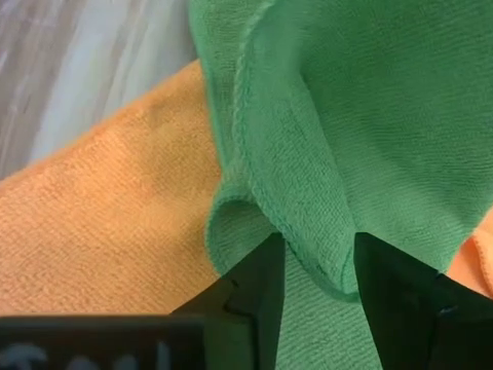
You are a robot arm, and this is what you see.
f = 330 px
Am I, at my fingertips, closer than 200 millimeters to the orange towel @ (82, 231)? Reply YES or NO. YES.
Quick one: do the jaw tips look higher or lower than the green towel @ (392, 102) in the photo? Lower.
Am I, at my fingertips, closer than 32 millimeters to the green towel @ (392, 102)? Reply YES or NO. NO.
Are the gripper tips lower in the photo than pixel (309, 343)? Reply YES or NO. NO.
